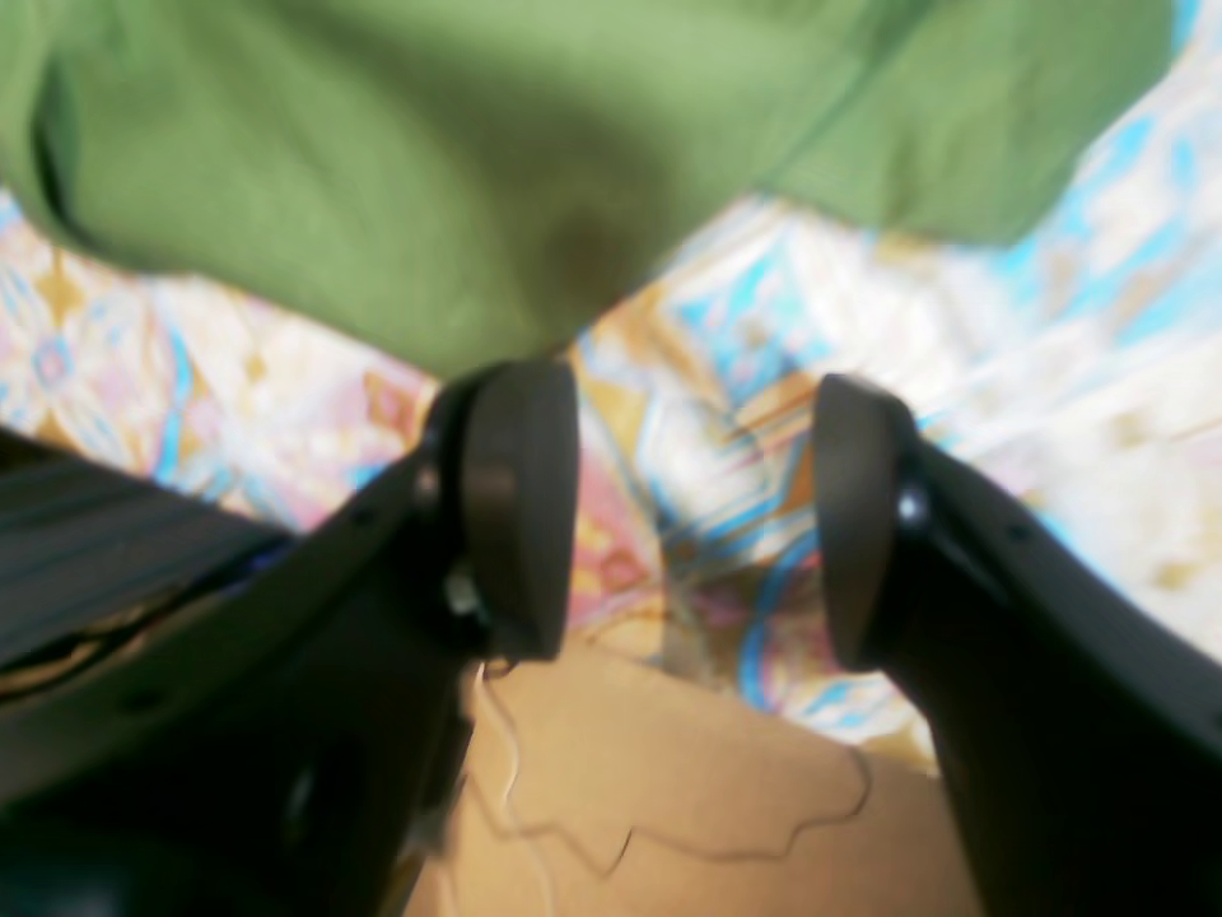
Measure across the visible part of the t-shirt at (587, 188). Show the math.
Actual size: about 22.9 cm
Edges: (8, 188), (1063, 188)
Size in the image = 1063 - 8 = 1055 px
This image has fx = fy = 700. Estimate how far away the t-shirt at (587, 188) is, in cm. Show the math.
Distance = focal length * actual size / size in the image = 700 * 22.9 / 1055 = 15.2 cm
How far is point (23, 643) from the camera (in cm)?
29.5
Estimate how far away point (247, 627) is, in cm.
6.5
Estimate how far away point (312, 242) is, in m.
0.161
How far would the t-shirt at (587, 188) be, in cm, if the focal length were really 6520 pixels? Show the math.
Distance = focal length * actual size / size in the image = 6520 * 22.9 / 1055 = 141.5 cm
